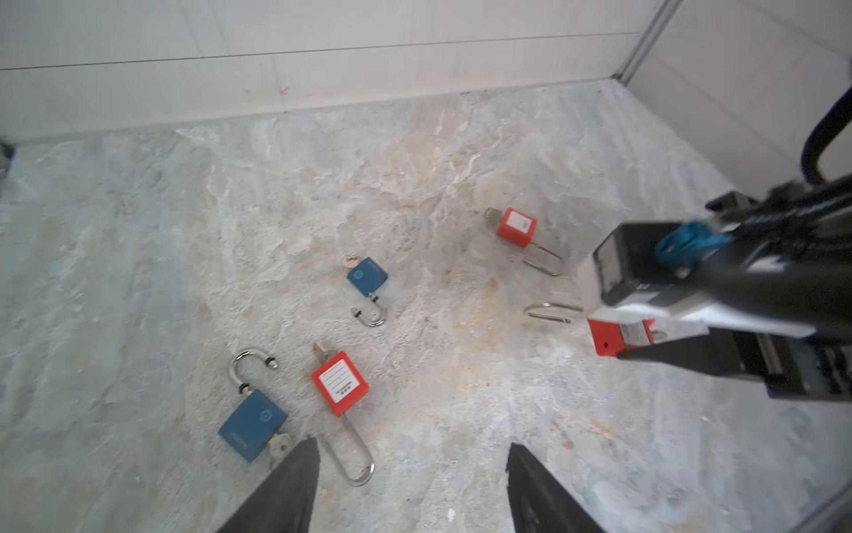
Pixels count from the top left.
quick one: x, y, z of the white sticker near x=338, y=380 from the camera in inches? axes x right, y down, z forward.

(-2.8, 3.5, 11.4)

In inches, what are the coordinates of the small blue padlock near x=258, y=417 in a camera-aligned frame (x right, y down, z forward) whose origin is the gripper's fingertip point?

(-5.4, 2.5, 7.0)

